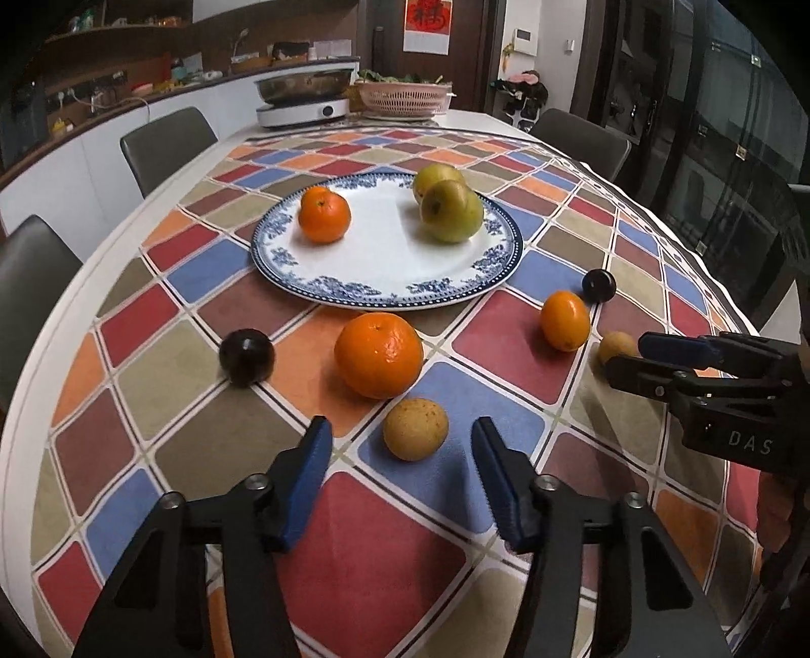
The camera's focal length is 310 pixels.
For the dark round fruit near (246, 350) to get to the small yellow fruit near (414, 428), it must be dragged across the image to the right.
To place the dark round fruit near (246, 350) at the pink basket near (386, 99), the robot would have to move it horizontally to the right in the image.
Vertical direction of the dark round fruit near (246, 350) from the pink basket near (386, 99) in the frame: down
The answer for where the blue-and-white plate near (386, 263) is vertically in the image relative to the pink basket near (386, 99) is down.
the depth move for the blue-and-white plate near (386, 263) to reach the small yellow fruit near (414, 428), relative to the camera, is closer
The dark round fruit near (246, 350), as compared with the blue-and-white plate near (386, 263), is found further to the left in the image.
